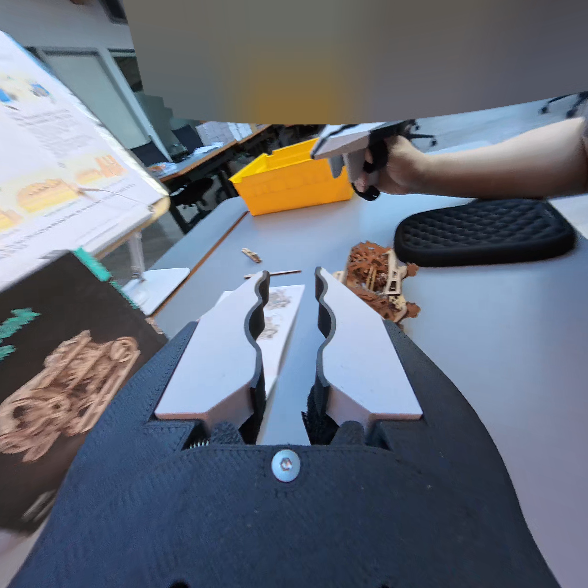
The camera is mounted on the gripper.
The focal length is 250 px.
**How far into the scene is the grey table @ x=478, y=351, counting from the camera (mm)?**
In camera coordinates, the grey table @ x=478, y=351 has a depth of 216 mm.

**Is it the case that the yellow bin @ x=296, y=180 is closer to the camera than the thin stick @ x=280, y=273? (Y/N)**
N

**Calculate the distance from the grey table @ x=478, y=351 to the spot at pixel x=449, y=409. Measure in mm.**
The grey table @ x=478, y=351 and the spot at pixel x=449, y=409 are 196 mm apart.

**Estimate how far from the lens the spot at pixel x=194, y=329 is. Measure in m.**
The camera sees the spot at pixel x=194, y=329 at a depth of 0.091 m.

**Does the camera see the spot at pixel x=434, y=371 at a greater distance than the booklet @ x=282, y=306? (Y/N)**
N

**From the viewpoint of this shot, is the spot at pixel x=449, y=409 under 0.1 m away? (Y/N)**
Y

